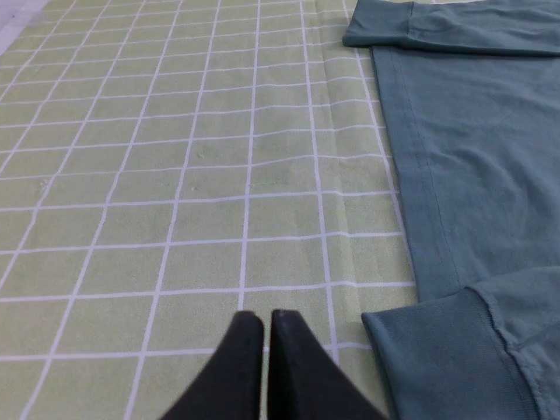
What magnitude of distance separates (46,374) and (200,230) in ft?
0.392

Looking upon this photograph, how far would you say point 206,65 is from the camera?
0.510m

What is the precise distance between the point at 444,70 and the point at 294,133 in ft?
0.502

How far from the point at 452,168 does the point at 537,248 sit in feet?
0.269

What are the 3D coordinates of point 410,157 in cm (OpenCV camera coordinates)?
(9.0, -3.6, 37.2)

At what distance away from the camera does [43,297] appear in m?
0.293

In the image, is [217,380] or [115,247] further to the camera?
[115,247]

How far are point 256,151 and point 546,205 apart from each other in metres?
0.193

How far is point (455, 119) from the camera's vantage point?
405mm

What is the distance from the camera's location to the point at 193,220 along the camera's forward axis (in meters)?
0.335

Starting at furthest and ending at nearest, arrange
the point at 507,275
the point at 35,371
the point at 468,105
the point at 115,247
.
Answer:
the point at 468,105 → the point at 115,247 → the point at 507,275 → the point at 35,371

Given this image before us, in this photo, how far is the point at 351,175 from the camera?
1.185ft

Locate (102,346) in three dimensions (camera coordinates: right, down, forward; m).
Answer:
(-0.091, 0.070, 0.265)

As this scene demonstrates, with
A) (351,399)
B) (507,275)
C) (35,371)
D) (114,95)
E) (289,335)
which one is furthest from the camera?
(114,95)

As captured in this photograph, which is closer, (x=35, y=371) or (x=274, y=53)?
(x=35, y=371)

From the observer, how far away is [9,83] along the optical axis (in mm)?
510

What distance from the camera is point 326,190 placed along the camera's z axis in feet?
1.146

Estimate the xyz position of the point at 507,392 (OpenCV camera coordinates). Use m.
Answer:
(0.099, 0.080, 0.234)

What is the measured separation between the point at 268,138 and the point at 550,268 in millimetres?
209

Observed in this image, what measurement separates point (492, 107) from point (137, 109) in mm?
287

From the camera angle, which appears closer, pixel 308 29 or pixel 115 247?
pixel 115 247

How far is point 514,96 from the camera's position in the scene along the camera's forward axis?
16.63 inches

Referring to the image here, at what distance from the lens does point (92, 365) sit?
0.258 metres
